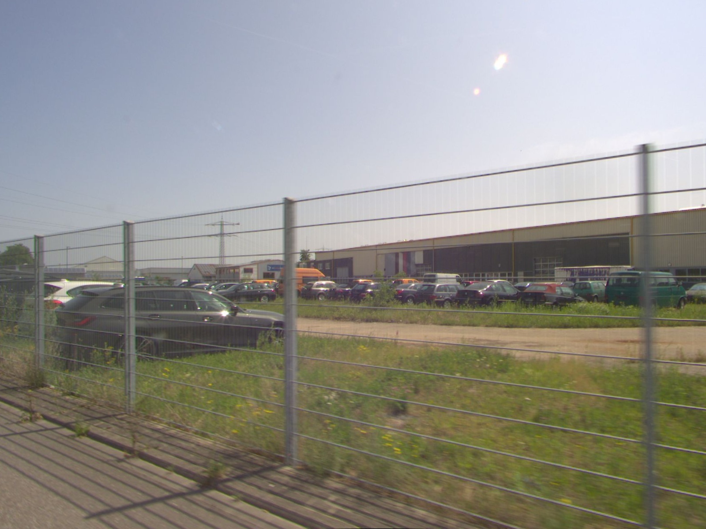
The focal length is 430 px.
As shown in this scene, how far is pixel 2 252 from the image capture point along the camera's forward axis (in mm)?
7423

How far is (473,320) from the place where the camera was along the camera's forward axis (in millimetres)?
16438

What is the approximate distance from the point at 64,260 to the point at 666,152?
6.68 meters

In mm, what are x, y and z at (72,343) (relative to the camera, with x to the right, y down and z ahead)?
(-3681, 1002, 5887)

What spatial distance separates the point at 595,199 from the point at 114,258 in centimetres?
506

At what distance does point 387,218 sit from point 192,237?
2.27 m

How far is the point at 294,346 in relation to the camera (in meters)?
9.48

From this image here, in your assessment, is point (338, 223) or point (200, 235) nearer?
point (338, 223)

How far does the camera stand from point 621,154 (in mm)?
1986

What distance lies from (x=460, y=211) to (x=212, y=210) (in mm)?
2468

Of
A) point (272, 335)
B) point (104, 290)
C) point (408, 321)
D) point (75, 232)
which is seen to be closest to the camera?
point (104, 290)

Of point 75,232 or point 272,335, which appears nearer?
point 75,232

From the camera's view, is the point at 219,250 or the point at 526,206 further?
the point at 219,250

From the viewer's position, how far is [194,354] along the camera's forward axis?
835 centimetres

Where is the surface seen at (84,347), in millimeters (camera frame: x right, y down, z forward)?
(-3564, 1068, 5953)

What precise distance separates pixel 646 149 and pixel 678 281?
0.64 metres

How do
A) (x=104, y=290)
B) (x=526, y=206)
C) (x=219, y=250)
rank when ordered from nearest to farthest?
(x=526, y=206), (x=219, y=250), (x=104, y=290)

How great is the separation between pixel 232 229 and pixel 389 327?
41.8ft

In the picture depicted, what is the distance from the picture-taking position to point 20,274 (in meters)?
6.93

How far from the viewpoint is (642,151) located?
2053 millimetres

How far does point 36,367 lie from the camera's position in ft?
20.9

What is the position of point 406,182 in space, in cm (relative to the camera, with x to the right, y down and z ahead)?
(36, -53, 289)

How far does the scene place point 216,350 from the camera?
341 inches
